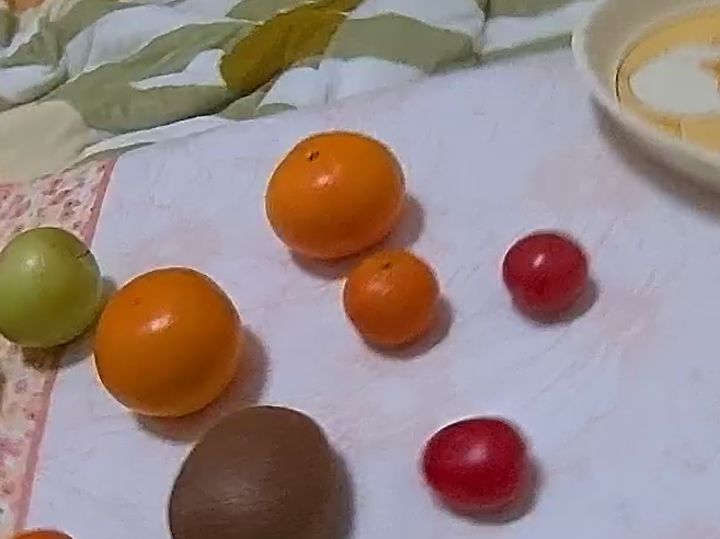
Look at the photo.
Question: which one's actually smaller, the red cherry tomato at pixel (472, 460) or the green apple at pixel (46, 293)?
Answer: red cherry tomato

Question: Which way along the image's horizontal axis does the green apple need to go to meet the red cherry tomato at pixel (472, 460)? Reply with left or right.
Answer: right

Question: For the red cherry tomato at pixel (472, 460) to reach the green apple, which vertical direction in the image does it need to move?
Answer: up

